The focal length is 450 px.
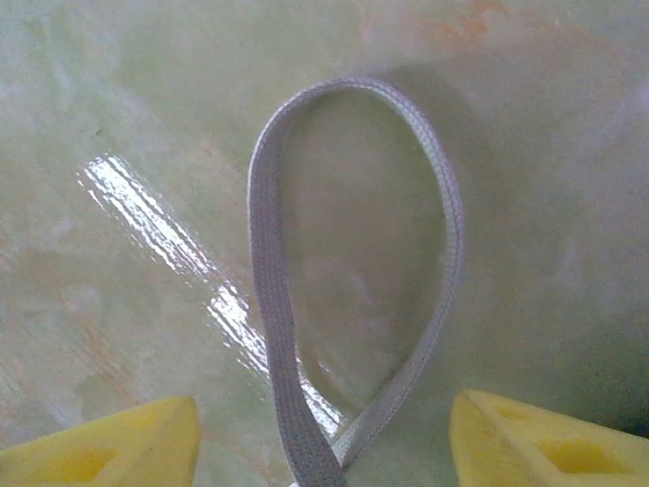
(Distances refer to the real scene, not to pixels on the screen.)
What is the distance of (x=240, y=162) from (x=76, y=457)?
6.4 centimetres

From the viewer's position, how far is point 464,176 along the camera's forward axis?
93 millimetres

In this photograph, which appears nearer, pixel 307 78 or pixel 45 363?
pixel 307 78

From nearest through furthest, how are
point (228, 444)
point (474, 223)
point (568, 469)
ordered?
point (568, 469) → point (474, 223) → point (228, 444)

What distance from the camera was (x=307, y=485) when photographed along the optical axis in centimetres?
11.8

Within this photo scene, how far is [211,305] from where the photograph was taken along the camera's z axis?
11.4 cm

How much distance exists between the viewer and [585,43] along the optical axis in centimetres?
8.2

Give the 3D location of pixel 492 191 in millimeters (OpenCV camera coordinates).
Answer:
(34, -11, 92)

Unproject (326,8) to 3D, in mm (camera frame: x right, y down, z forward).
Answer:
(0, -47, 89)

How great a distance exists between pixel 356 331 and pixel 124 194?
6.6 cm

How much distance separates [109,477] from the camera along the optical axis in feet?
0.203

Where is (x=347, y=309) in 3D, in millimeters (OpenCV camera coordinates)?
(5, 15, 106)

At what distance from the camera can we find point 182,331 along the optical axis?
118mm

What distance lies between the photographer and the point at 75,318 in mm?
124

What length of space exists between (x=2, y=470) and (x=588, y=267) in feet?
0.354

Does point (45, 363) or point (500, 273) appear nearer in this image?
point (500, 273)

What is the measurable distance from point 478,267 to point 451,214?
1.3cm

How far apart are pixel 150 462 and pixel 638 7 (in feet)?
0.366

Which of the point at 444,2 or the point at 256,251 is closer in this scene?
the point at 444,2

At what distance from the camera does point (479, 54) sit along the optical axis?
86mm

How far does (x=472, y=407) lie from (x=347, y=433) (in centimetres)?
4.4

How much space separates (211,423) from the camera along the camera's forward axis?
0.409ft

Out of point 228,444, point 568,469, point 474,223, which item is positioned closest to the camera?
point 568,469
